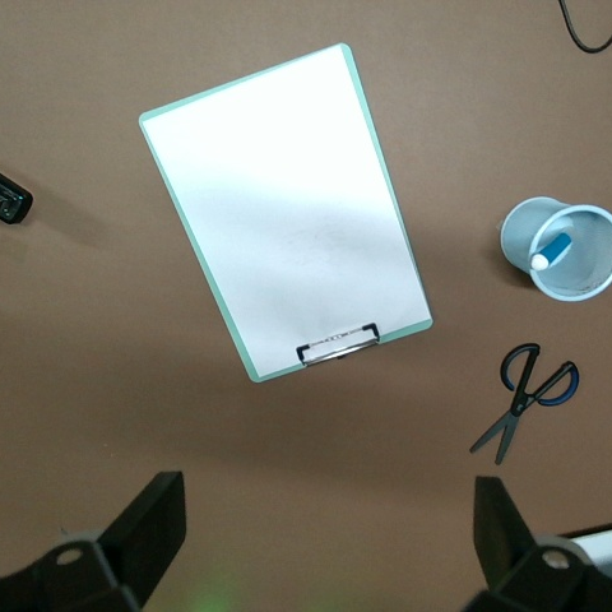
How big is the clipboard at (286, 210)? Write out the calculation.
Real size ≈ 30.6 cm
Endpoints: (242, 77), (335, 356)
Size in the image = √((335 - 242)² + (356 - 77)²) = 294 px
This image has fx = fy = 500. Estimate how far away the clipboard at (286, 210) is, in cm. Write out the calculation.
Depth = focal length · real size / size in the image = 500 · 30.6 / 294 = 52.0 cm
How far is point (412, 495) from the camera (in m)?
0.632
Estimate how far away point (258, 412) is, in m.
0.591
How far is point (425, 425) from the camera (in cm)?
60.3
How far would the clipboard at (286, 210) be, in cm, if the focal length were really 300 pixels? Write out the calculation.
Depth = focal length · real size / size in the image = 300 · 30.6 / 294 = 31.2 cm
